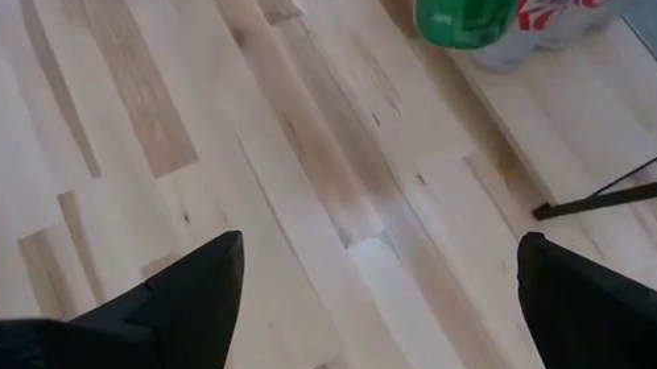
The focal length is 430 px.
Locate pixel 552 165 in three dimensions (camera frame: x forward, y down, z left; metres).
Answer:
(0.376, -0.017, -0.203)

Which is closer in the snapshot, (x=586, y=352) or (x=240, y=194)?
(x=586, y=352)

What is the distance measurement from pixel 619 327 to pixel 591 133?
0.387 metres

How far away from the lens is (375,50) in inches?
17.47

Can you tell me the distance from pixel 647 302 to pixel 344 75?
387 mm

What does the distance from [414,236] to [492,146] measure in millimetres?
127

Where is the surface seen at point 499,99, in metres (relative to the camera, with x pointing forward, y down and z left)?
(0.394, -0.081, -0.162)

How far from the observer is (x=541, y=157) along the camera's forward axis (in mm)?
377

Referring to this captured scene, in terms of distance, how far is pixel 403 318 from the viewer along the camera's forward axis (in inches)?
13.92

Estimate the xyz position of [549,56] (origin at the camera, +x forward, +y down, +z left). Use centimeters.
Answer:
(41.6, -13.0, -22.3)

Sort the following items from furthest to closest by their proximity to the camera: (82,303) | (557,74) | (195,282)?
1. (557,74)
2. (82,303)
3. (195,282)

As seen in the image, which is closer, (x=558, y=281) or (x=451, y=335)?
(x=558, y=281)

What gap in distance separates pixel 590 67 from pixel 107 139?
18.53 inches

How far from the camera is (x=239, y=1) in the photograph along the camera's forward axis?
45.6cm

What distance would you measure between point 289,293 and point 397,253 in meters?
0.099

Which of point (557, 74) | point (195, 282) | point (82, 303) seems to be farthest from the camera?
point (557, 74)

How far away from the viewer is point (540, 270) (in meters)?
0.090

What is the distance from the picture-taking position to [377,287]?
36.0 centimetres

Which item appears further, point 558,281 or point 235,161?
point 235,161

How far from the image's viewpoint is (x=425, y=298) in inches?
14.20

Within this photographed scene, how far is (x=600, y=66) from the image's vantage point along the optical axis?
0.418 metres

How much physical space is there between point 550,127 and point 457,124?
86 mm

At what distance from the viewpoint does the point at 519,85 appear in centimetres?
39.9
